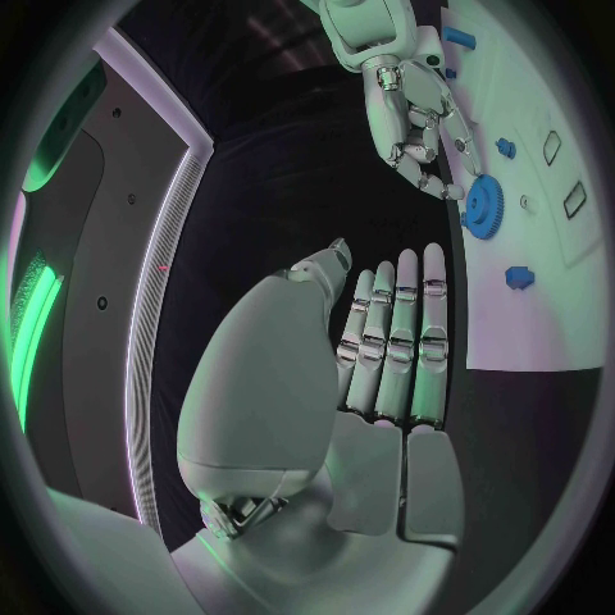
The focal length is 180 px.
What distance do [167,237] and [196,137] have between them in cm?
85.9

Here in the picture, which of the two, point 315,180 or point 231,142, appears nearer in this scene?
point 315,180

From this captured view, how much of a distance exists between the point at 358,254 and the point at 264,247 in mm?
435

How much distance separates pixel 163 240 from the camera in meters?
0.99

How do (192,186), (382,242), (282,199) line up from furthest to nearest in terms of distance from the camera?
1. (192,186)
2. (282,199)
3. (382,242)

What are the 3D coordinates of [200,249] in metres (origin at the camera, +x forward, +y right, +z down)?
(0.973, -0.721, -0.303)

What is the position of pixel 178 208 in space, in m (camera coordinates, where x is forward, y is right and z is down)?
(1.068, -1.066, -0.638)

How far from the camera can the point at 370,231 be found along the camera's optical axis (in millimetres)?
644

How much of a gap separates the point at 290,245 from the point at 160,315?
1081mm

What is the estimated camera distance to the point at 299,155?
84.5 centimetres

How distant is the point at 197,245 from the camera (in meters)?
0.99

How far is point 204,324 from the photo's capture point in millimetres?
840

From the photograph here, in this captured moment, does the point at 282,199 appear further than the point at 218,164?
No

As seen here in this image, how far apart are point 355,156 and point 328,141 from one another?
0.658ft

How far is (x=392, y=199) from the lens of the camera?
63.4cm

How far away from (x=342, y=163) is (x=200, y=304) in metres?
0.98

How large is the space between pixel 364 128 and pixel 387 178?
1.147ft

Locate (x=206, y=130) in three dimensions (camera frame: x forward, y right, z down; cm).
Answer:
(119.1, -103.8, -141.2)

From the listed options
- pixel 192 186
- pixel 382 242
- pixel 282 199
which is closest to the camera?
pixel 382 242

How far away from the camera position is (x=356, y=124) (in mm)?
769

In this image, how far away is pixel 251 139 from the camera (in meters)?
1.06

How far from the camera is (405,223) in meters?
0.60
